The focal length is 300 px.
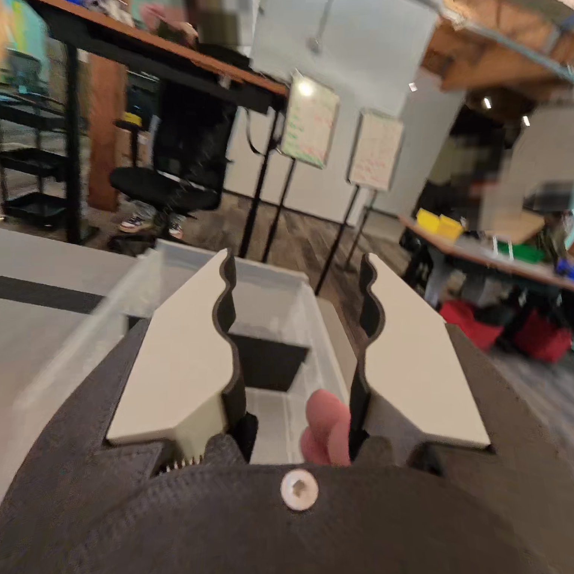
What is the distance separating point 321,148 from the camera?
1362 millimetres

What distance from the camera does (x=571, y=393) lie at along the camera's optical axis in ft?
7.175

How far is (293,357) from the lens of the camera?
345 mm

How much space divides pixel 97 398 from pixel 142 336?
0.066 feet

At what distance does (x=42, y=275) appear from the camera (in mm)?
443

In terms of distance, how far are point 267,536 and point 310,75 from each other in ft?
15.466

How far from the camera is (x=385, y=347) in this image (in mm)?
81

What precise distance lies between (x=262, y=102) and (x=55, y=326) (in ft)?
4.595

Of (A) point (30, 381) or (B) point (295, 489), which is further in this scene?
(A) point (30, 381)

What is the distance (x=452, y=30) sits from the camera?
15.471 ft

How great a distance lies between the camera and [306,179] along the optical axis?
443.2 cm

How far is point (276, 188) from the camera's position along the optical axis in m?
4.442

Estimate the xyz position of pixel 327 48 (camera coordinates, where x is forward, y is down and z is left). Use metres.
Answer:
(3.731, -3.004, -0.523)

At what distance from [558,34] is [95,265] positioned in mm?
6274

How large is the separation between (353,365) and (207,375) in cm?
42.4

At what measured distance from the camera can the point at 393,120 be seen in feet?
4.591

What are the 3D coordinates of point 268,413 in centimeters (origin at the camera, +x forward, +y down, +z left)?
(34.4, 14.2, 2.0)

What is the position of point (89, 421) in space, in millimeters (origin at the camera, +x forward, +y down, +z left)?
(66, 28, 41)

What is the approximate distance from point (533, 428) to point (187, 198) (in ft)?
5.635
